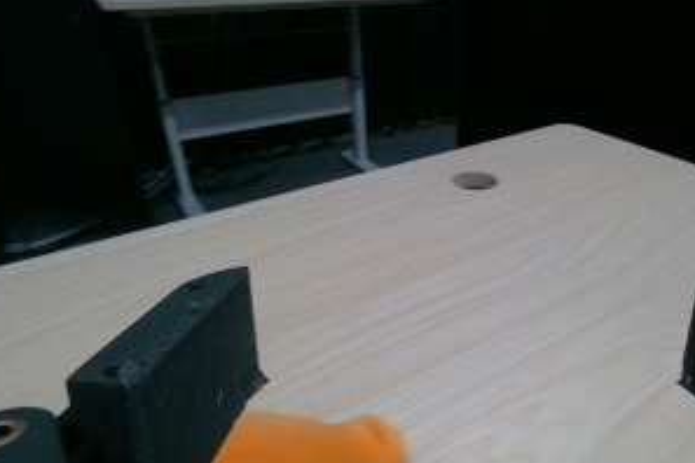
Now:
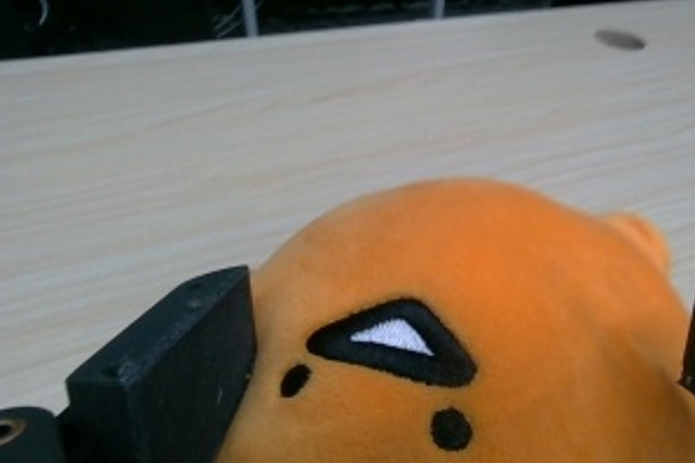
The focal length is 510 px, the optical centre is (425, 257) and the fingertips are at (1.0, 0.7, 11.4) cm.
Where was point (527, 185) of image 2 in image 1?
[367, 349]
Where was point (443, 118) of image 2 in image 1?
[303, 288]
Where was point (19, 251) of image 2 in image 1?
out of view
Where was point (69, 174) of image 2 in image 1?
out of view
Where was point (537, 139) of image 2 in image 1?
[385, 297]
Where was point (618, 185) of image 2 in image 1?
[455, 333]
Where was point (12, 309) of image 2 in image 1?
out of view
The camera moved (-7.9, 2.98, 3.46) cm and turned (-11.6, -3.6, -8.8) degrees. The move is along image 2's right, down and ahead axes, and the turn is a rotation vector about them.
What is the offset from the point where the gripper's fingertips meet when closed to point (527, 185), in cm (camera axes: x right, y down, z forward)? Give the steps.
In image 1: (367, 349)
Lens distortion: small
With the camera's turn undone = (367, 349) rotated by (11.6, 3.6, 8.8) degrees = (395, 238)
Parallax in x = 395 − 527 = -132 px
Pixels from centre = 395 − 425 = -30 px
Depth = (focal length × move right − pixels from centre × move ahead) ÷ parallax = (510 × (-7.9) − (-30) × 3.46) ÷ (-132) = (-4029 − (-103.8)) ÷ (-132) = -3925.2 ÷ (-132) = 29.7 cm
Right of the camera = (x − centre x) × depth ÷ focal length = (527 − 425) × 29.7 ÷ 510 = 5.9 cm
Down from the camera = (y − centre y) × depth ÷ focal length = (185 − 257) × 29.7 ÷ 510 = -4.2 cm
From the fingertips = (right, down, depth) − fingertips = (5.9, -4.2, 29.7) − (1.0, 0.7, 11.4) = (4.9, -4.9, 18.3) cm
Between the fingers? no
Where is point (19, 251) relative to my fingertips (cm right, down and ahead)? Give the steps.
In image 1: out of view, so can't triangulate
Depth by eye ≈ 22.8 cm
Right of the camera ≈ -18.4 cm
Down from the camera ≈ -0.3 cm
From the fingertips = (right, down, depth) − fingertips = (-18.4, -0.3, 22.8) − (1.0, 0.7, 11.4) = (-19.4, -1.0, 11.4) cm
Between the fingers? no
